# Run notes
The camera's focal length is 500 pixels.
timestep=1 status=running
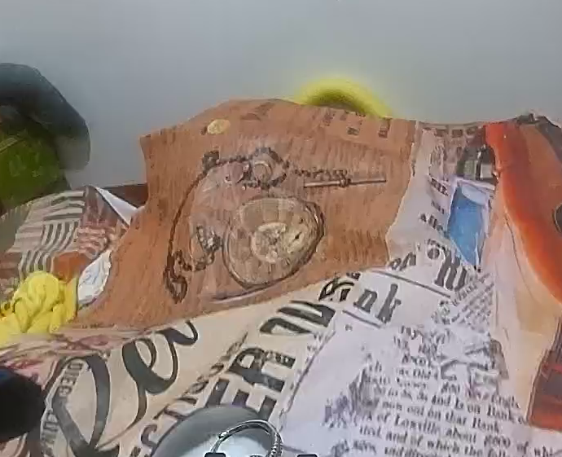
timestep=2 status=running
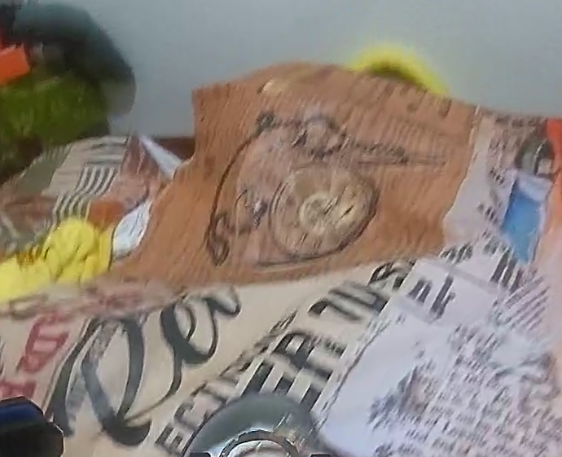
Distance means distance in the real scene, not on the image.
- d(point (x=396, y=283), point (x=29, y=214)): 88.0 cm.
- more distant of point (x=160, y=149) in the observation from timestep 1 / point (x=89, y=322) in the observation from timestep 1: Point (x=160, y=149) in the observation from timestep 1.
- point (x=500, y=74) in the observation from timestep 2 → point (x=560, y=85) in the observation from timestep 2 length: 17.1 cm.
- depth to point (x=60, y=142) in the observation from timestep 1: 176.4 cm.
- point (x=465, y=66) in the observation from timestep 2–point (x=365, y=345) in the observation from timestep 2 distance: 120.2 cm.
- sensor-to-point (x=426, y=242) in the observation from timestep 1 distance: 51.1 cm.
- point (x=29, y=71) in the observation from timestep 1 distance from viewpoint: 149.0 cm.
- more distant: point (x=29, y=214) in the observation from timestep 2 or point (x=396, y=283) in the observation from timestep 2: Point (x=29, y=214) in the observation from timestep 2.
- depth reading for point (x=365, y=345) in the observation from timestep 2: 31.0 cm.
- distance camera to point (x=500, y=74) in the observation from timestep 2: 125.2 cm.
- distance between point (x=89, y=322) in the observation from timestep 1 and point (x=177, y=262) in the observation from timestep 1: 14.5 cm.
